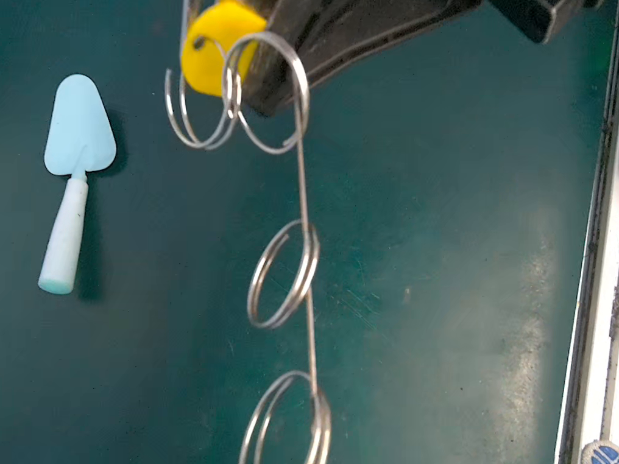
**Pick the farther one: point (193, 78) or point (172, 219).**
Point (172, 219).

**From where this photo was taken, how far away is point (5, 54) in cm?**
About 47 cm.

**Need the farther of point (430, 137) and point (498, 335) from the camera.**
Point (430, 137).

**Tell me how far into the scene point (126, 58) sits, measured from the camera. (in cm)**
About 44 cm.

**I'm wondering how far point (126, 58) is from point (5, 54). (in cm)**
About 14 cm.

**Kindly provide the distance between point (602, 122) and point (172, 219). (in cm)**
About 38 cm.

